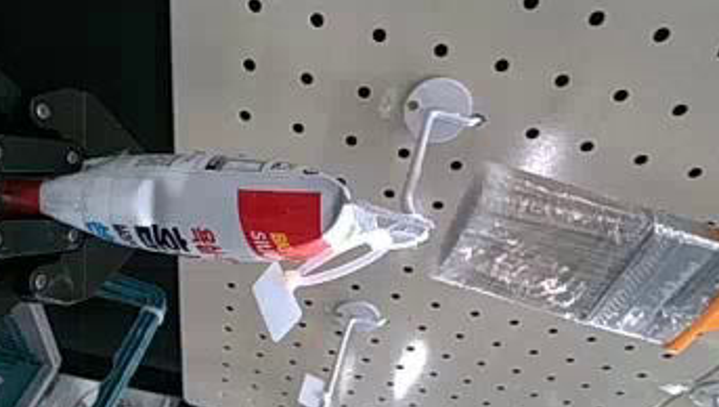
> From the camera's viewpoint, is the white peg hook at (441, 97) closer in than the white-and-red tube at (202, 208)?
nope
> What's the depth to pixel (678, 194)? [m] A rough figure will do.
Maybe 0.25 meters.
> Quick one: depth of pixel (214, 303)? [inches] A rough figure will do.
Roughly 14 inches from the viewpoint.
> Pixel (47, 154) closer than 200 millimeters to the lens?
yep
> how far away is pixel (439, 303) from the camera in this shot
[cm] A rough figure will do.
Maybe 32 centimeters.
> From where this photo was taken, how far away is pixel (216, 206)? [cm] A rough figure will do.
10 centimeters or so.
